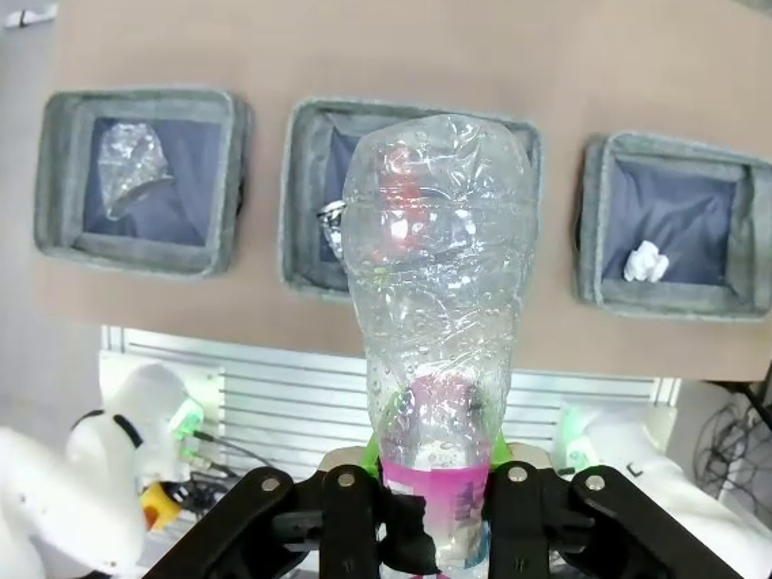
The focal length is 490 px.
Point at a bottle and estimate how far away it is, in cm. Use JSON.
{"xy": [439, 311], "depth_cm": 10.2}
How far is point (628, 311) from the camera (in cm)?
55.4
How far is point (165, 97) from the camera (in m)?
0.523
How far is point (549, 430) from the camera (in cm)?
81.7
